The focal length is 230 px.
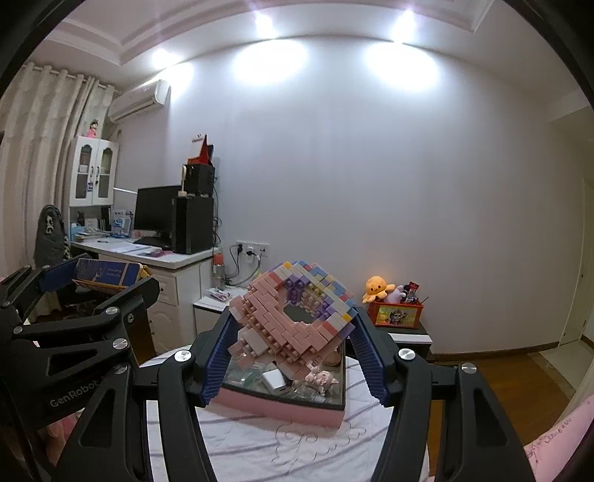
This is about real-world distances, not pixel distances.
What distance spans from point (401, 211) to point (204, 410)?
1417mm

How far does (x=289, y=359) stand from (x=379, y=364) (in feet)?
0.126

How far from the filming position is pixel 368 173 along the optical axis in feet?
4.330

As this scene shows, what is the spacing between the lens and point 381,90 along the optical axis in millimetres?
1203

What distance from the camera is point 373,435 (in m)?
0.254

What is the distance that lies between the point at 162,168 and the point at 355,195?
5.105ft

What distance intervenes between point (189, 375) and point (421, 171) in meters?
1.575

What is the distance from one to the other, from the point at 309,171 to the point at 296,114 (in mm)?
434

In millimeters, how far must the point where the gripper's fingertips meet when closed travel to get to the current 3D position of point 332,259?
1340

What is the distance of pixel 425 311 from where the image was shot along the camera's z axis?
1.372m

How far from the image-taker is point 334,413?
27.9 centimetres

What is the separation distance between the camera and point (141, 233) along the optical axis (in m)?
1.691

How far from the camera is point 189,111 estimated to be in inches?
58.87

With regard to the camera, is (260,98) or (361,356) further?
(260,98)

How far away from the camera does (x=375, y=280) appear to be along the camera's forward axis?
1.289 m

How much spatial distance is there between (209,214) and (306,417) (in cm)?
138.9

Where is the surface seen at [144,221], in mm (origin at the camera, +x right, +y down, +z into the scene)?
(-1160, -261, 1523)

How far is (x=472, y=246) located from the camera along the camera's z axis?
1.236m

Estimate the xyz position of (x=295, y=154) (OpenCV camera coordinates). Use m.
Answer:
(0.021, -0.646, 1.391)

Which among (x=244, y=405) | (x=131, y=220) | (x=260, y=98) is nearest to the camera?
(x=244, y=405)

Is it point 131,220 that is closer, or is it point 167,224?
point 167,224

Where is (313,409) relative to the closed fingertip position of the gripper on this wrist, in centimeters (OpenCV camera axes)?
(3.1, 19.5, 15.5)

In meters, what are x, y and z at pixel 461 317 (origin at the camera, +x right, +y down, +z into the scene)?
(1.258, 0.475, 1.319)

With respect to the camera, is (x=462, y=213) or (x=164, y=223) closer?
(x=462, y=213)

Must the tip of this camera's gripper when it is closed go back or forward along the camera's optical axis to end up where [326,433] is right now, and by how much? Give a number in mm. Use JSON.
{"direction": "forward", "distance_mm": 137}

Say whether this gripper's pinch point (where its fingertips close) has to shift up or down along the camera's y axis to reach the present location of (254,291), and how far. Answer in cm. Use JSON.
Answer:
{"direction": "up", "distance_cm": 1.9}

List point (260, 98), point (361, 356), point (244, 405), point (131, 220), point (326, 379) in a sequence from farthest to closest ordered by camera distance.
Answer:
point (131, 220) > point (260, 98) > point (326, 379) > point (244, 405) > point (361, 356)
